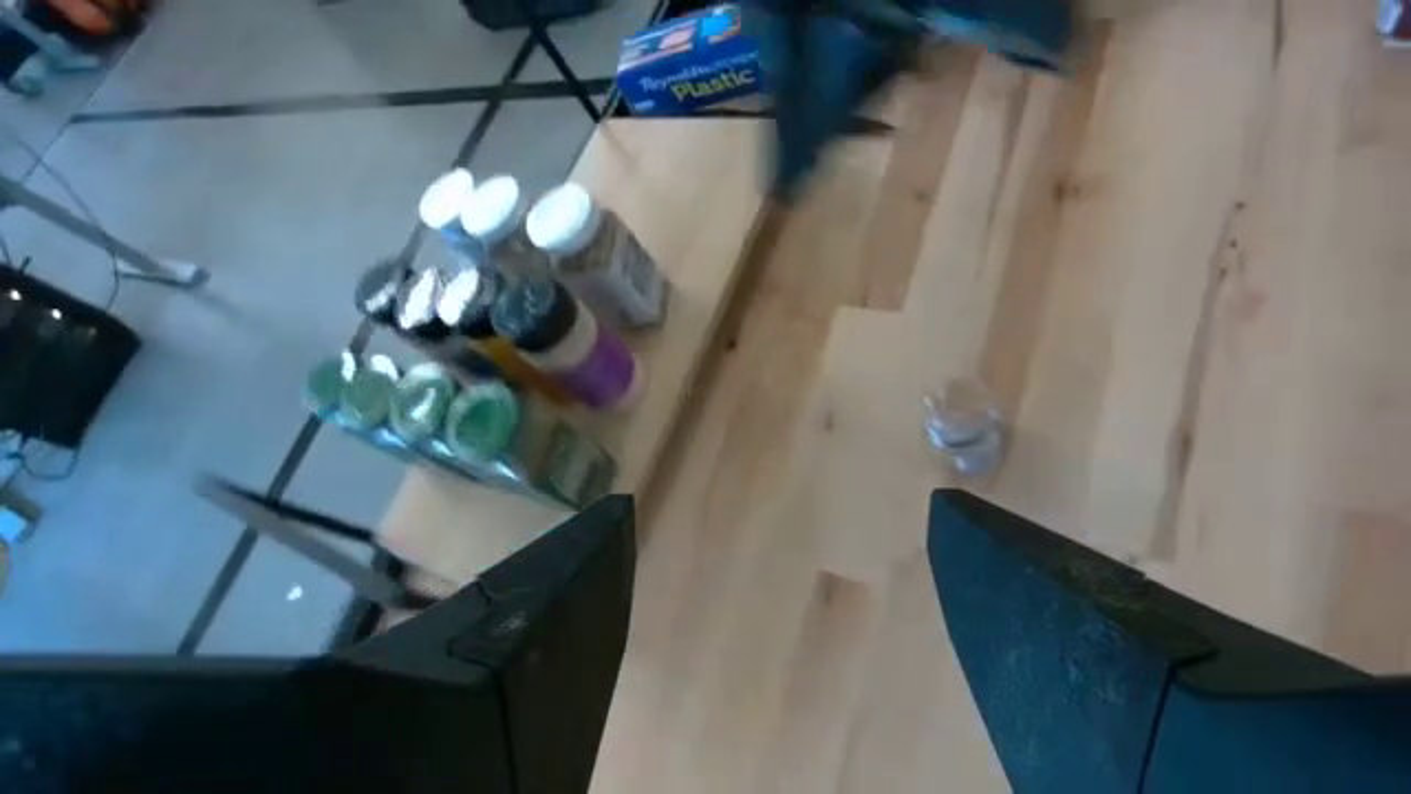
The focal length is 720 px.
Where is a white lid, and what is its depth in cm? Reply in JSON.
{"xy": [565, 217], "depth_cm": 42.3}
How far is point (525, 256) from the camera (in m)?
0.448
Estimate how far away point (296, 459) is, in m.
2.014
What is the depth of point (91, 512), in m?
2.342
